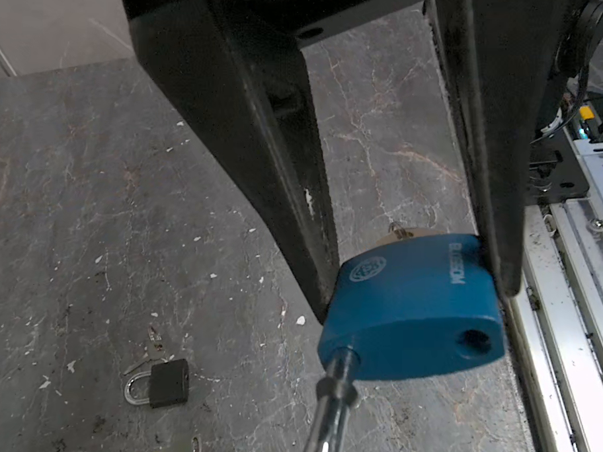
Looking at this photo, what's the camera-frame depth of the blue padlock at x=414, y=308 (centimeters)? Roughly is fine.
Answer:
9 cm
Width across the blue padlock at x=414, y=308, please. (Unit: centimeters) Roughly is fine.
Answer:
4 cm
